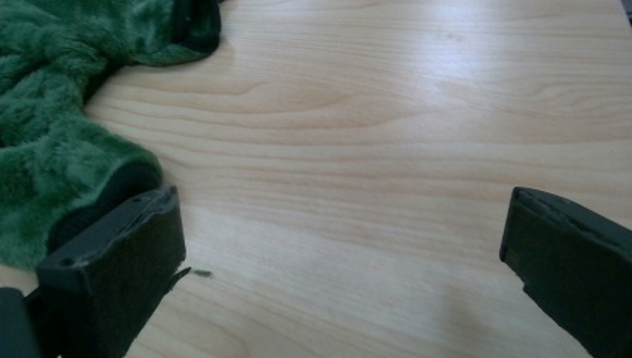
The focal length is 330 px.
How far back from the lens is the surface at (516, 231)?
Approximately 82 mm.
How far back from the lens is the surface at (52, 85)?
Approximately 179 mm.
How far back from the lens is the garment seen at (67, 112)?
Approximately 169 mm.
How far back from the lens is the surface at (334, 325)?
Approximately 113 mm.
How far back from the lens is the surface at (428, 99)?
Approximately 172 mm.
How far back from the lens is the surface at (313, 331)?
Approximately 112 mm.
